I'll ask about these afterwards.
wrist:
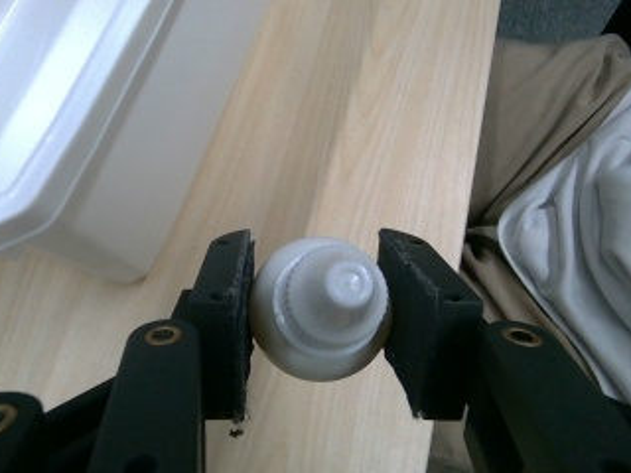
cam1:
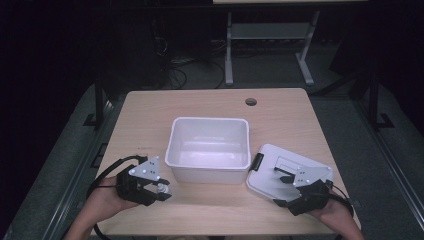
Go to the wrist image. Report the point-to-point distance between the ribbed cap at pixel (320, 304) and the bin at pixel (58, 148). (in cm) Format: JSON {"result_cm": 7.6}
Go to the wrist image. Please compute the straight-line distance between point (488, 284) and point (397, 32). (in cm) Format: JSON {"result_cm": 18.4}
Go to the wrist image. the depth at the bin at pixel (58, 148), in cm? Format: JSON {"result_cm": 10.0}
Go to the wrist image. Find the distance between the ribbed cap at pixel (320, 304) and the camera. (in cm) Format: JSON {"result_cm": 8.0}
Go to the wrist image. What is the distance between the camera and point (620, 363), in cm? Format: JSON {"result_cm": 29.0}
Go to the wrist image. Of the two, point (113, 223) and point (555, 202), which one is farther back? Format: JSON {"result": "point (555, 202)"}
